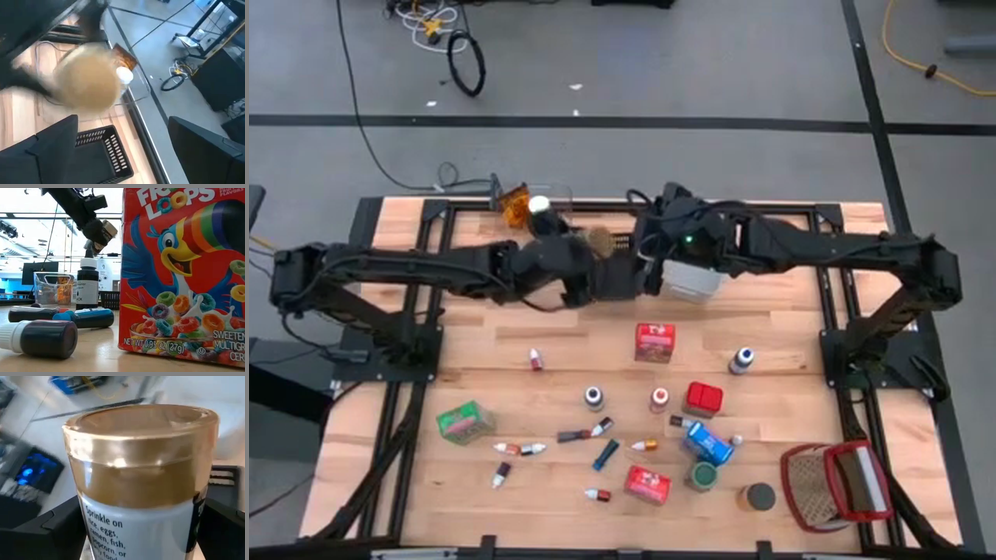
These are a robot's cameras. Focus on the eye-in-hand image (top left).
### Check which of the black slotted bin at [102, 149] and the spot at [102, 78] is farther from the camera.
black slotted bin at [102, 149]

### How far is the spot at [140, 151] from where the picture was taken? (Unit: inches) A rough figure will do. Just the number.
17

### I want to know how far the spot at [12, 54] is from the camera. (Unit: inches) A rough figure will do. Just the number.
5

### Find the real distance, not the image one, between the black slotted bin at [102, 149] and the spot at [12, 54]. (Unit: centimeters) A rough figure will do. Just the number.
30

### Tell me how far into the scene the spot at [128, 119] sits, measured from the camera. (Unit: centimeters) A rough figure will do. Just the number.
47

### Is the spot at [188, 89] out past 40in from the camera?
Yes.

